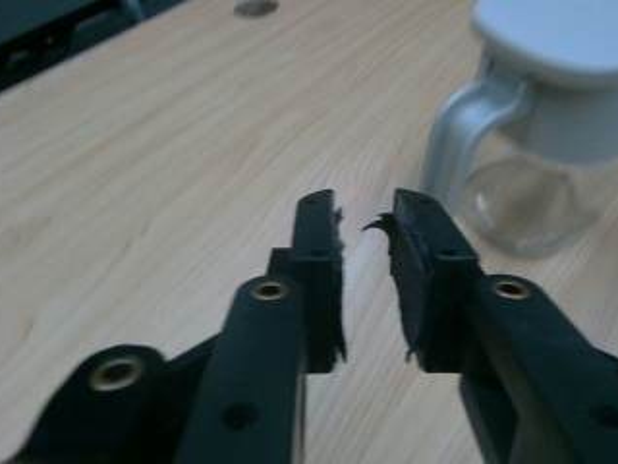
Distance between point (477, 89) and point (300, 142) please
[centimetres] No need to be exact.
The direct distance between point (477, 89) and point (300, 142) works out to 15 centimetres.
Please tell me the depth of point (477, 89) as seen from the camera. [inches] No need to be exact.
The distance between the lens and point (477, 89) is 7 inches.
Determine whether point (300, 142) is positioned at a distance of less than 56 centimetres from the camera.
Yes
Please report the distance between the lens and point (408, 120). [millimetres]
In this image, the depth of point (408, 120) is roughly 309 millimetres.
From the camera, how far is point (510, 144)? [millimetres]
Point (510, 144) lies at roughly 182 millimetres from the camera.
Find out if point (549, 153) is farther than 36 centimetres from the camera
No
